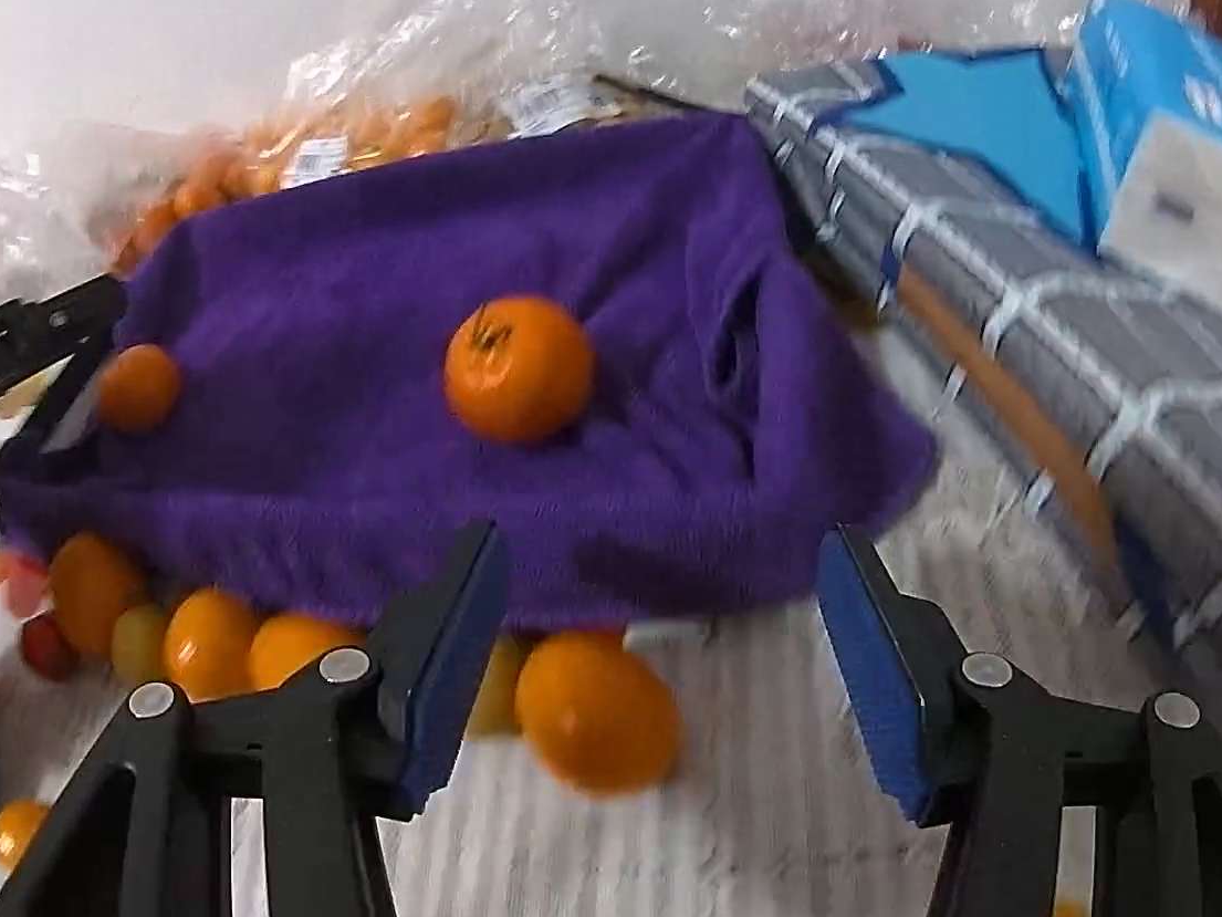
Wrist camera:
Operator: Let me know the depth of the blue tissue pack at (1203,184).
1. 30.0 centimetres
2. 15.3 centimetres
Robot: 2.
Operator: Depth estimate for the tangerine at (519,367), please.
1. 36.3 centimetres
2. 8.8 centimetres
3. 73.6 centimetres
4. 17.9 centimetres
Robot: 4.
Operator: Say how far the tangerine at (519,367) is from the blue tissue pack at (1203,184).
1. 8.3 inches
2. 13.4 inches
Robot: 1.
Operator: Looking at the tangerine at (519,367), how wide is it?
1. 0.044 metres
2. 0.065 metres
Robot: 1.
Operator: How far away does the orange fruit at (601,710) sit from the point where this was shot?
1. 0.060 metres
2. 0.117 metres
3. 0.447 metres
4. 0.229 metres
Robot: 2.
